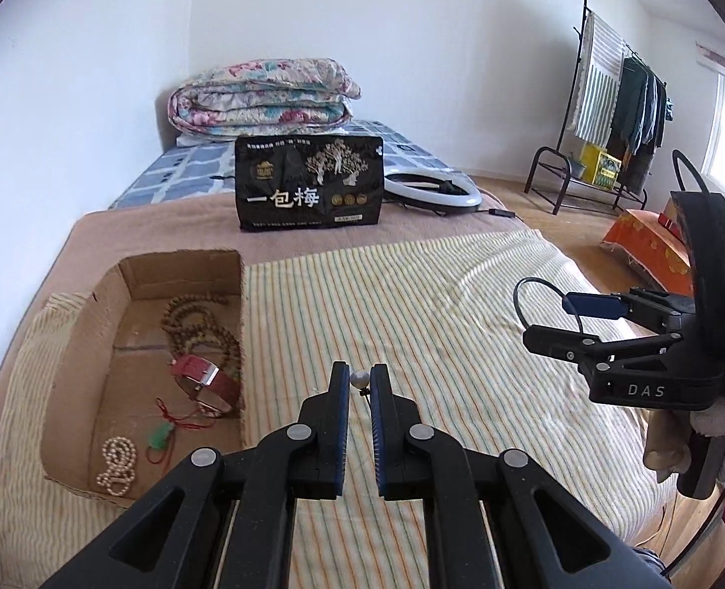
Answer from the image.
The vector from the folded quilt at x=260, y=97 to the small pearl earring at x=359, y=378 has a length of 117 centimetres.
The camera's distance to the surface at x=359, y=248 comes out to 44 centimetres.
The black snack bag at x=308, y=181 is at a depth of 45 centimetres.
Along the camera's viewing axis, the open cardboard box at x=183, y=264 is 30 centimetres out.
For the red watch at x=201, y=378 versus the folded quilt at x=260, y=97, closer to the camera is the red watch.
As for the small pearl earring at x=359, y=378 and the surface at x=122, y=150, the farther away is the surface at x=122, y=150.
In this image, the depth of the surface at x=179, y=273 is roughly 31 centimetres.
